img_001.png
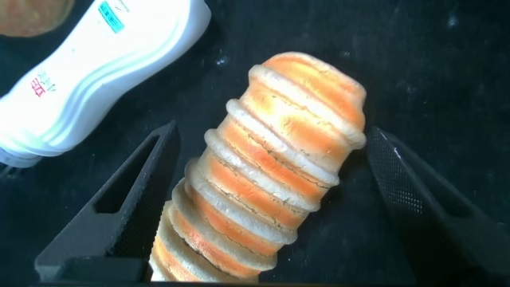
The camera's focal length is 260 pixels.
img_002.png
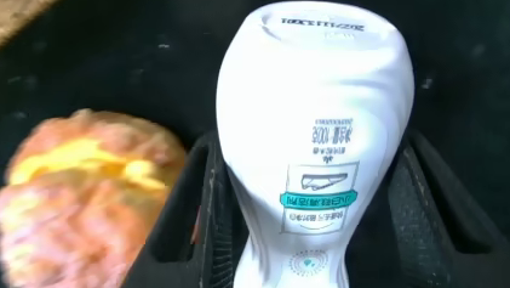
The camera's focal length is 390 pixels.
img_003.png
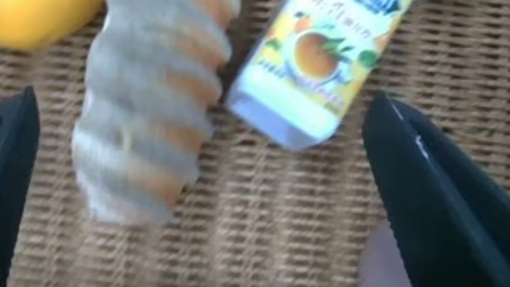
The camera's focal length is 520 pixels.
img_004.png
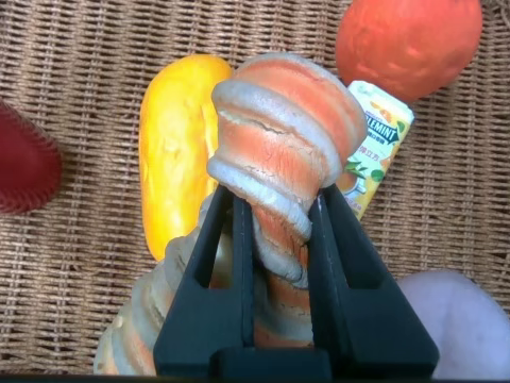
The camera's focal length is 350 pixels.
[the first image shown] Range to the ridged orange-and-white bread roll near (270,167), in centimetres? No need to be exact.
The camera is 11 centimeters from the ridged orange-and-white bread roll near (270,167).
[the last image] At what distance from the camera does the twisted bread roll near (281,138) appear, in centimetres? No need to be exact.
Approximately 10 centimeters.
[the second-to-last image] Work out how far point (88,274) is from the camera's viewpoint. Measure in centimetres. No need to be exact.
Its depth is about 21 centimeters.
